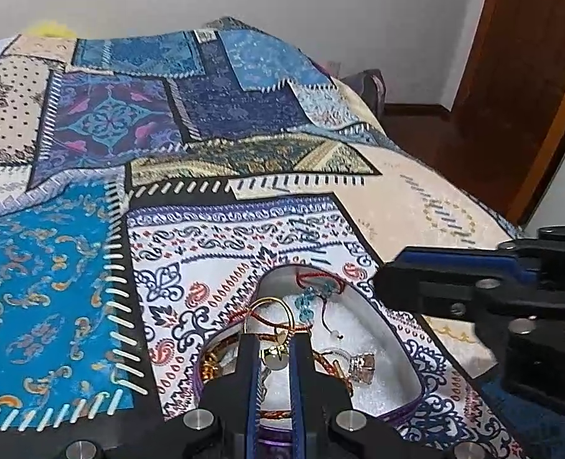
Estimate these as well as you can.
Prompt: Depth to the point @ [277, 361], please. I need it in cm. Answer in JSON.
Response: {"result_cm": 16.7}

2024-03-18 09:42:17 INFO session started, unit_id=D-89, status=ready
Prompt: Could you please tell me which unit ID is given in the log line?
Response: The unit ID is D-89.

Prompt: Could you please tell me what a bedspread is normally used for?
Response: A bedspread is normally used to cover a bed, keeping it neat and adding warmth or decoration.

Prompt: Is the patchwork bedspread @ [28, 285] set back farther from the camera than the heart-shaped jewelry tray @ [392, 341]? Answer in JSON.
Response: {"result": true}

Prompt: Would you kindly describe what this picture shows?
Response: A black gripper is positioned over an open container of jewelry on a colorful patchwork-patterned bed, with a wall and brown woodwork in the background.

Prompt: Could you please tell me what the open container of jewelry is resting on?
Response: The open container of jewelry is resting on a patchwork-patterned bedspread.

